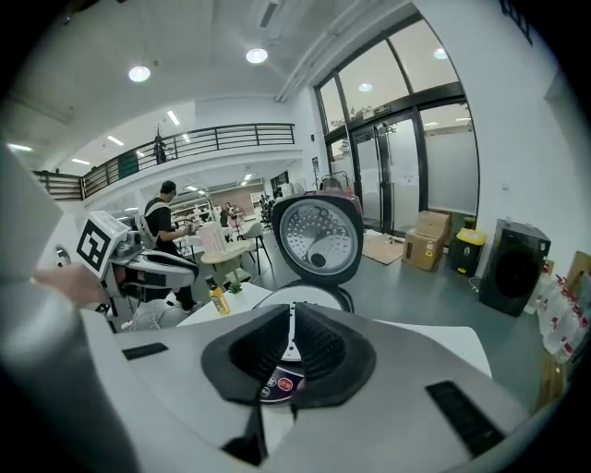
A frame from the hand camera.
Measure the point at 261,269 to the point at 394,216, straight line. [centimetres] 290.1 centimetres
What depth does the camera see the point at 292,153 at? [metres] 4.288 metres
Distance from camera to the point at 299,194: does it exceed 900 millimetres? No
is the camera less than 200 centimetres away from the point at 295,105 No
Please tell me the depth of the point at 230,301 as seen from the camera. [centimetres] 64.7 centimetres
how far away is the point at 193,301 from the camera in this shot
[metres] 1.556 metres
